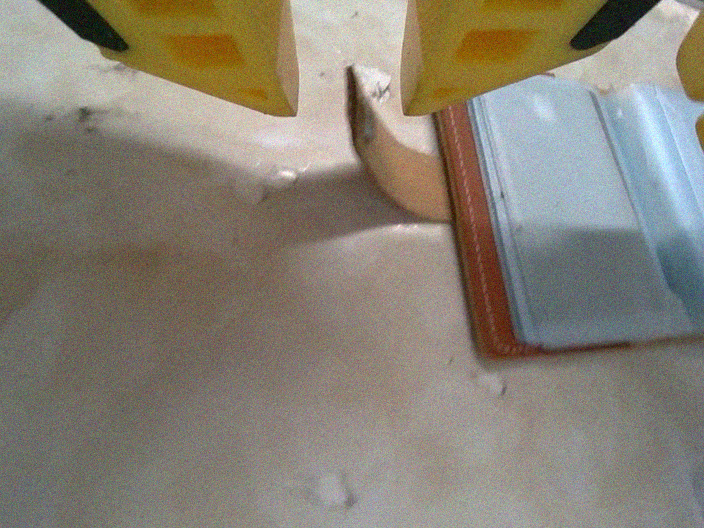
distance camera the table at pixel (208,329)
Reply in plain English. Looks like 9.5 centimetres.
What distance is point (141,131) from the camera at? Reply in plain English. Estimated at 10.4 centimetres.
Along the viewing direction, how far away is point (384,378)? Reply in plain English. Depth: 10.7 centimetres.
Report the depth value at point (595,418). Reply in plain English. I'd estimate 12.7 centimetres.
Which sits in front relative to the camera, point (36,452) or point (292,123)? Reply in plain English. That's point (36,452).
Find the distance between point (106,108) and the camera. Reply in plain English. It's about 10.2 centimetres away.
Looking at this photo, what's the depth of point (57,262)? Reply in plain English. The depth is 8.9 centimetres.
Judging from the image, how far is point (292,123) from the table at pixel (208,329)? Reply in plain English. It comes to 6.1 centimetres.
